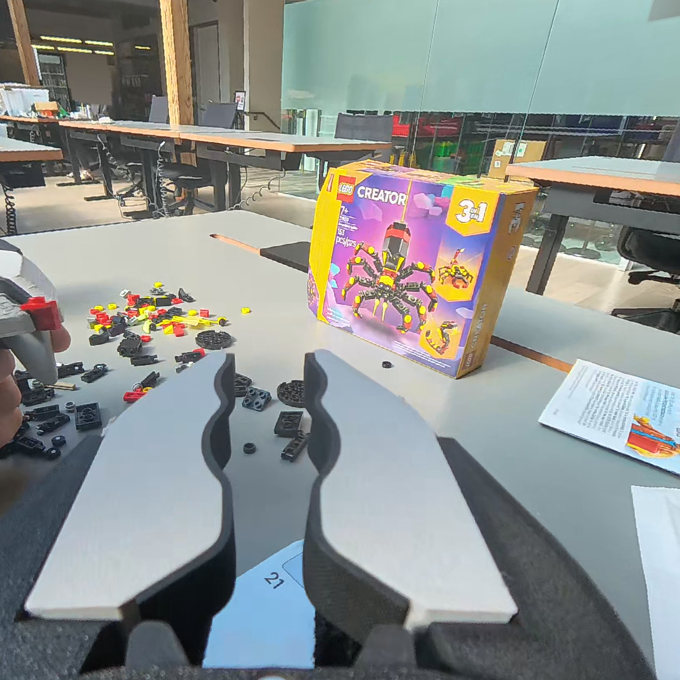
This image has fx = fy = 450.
- whether the point at column 84, row 562 is farther from the viewer than the point at column 521, row 395
Answer yes or no.
- no
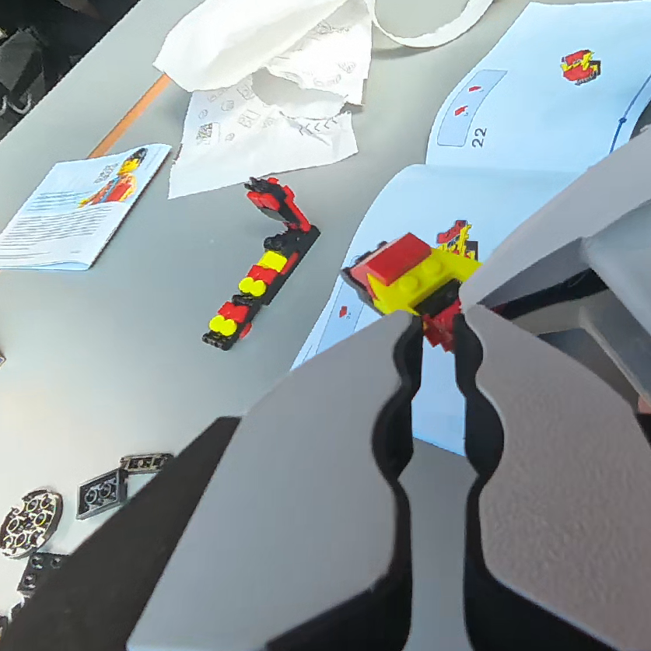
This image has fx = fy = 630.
- whether the point at column 166, row 480 is farther from the viewer than the point at column 91, row 92
Answer yes or no.
- no
